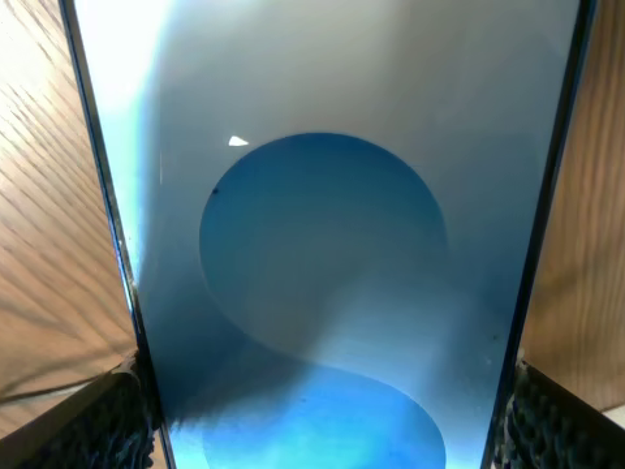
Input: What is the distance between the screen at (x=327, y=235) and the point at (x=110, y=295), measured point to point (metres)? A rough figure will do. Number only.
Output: 0.16
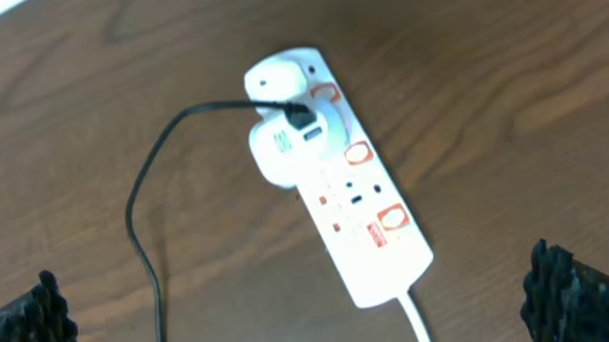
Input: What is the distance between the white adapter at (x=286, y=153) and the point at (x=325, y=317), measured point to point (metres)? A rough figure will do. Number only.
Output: 0.13
